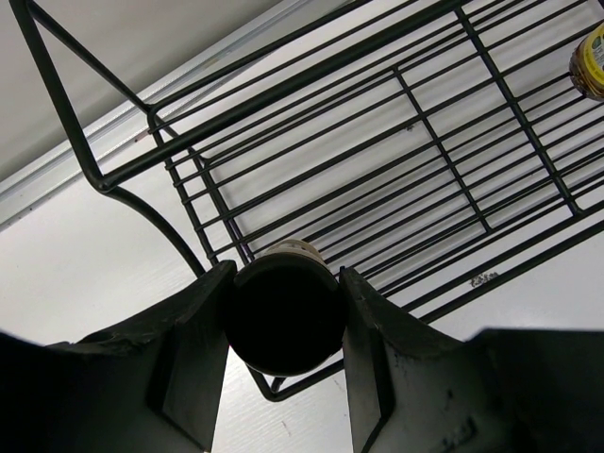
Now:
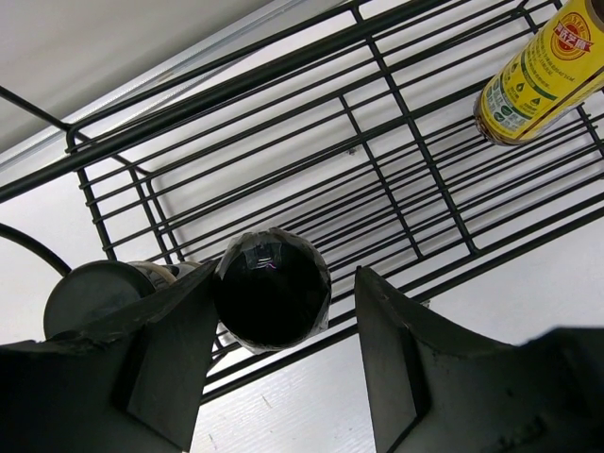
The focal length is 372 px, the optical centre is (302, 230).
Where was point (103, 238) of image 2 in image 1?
[193, 219]
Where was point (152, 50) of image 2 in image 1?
[198, 35]
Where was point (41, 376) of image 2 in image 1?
on the gripper
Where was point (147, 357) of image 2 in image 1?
on the gripper
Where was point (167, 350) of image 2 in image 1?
on the gripper
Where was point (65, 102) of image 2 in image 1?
[112, 93]
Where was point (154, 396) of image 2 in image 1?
on the gripper
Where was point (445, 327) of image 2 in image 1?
on the gripper
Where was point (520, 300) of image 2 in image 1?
[592, 270]
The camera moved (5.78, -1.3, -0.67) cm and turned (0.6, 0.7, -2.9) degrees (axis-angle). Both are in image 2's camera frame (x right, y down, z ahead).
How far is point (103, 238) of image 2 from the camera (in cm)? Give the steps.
Same point in image 1: (193, 219)
Lens distortion: small
Corrected for the turn = (193, 219) rotated by (-0.6, -0.7, 2.9) degrees = (189, 217)
Parallax in x = 189 - 103 = 86 px
Pixels from centre = 189 - 302 = -113 px
Depth = (focal length × move right - pixels from centre × move ahead) / parallax = (372 × 5.78 - (-113) × (-0.67)) / 86 = (2150.16 - 75.71) / 86 = 2074.45 / 86 = 24.1 cm
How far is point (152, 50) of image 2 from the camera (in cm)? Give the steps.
Same point in image 1: (198, 35)
Lens distortion: small
Corrected for the turn = (198, 35) rotated by (-0.6, -0.7, 2.9) degrees = (204, 34)
Parallax in x = 204 - 152 = 52 px
Pixels from centre = 204 - 302 = -98 px
Depth = (focal length × move right - pixels from centre × move ahead) / parallax = (372 × 5.78 - (-98) × (-0.67)) / 52 = (2150.16 - 65.66) / 52 = 2084.5 / 52 = 40.1 cm
